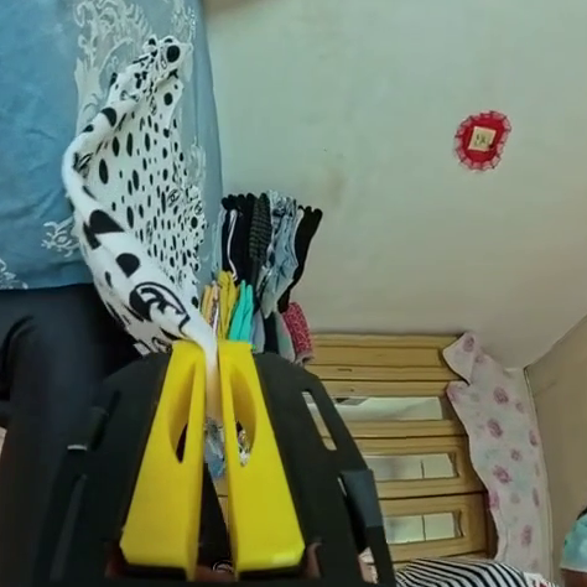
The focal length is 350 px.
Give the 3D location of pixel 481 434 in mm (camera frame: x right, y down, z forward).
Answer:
(1542, 1022, 2445)

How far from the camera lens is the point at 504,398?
2.692 m

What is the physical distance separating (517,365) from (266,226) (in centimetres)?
349.0

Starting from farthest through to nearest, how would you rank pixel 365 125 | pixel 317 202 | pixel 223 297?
pixel 317 202
pixel 365 125
pixel 223 297

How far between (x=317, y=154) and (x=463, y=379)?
7.081ft

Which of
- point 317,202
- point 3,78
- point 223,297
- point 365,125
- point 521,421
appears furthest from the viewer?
point 521,421

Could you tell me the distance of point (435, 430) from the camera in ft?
8.432

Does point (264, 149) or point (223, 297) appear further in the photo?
point (264, 149)

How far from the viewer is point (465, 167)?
71.08 inches

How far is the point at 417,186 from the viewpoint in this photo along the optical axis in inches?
75.51

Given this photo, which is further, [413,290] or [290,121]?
[413,290]

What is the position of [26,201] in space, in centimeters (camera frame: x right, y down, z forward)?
(-33.0, -13.5, 35.2)

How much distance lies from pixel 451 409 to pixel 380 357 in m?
0.737

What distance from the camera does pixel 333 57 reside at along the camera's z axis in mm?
1367

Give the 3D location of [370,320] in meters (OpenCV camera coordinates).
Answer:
(0.663, 0.211, 2.958)

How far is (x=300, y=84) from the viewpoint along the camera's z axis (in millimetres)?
1459

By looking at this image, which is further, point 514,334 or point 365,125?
point 514,334

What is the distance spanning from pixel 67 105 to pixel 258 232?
1.324 m

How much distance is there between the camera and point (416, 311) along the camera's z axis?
286.7cm

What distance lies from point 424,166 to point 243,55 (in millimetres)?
1064

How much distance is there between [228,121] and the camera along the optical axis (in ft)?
5.163

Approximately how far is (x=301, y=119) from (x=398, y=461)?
2368 mm

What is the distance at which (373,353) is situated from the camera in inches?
113.98
